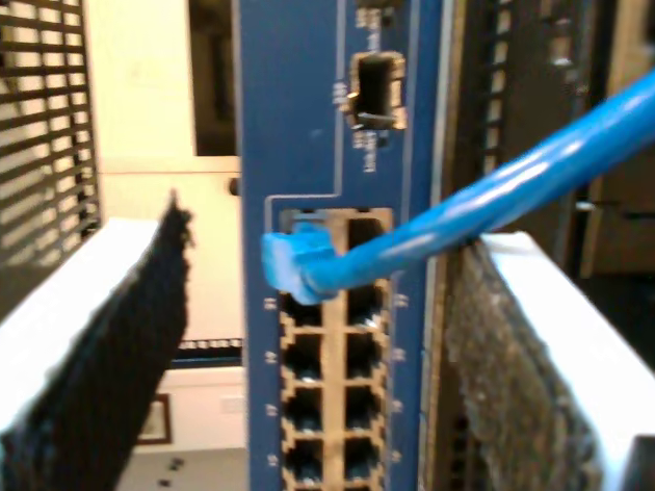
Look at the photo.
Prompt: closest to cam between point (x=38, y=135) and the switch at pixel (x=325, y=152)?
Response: the switch at pixel (x=325, y=152)

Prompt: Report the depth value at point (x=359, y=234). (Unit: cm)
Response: approximately 15.5 cm

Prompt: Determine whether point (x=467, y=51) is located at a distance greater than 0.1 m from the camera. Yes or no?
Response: yes

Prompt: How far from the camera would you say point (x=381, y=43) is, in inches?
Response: approximately 5.4 in

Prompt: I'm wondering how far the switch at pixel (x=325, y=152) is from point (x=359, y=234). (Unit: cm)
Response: approximately 2.3 cm

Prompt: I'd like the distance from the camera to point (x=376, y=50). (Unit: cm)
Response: approximately 13.9 cm

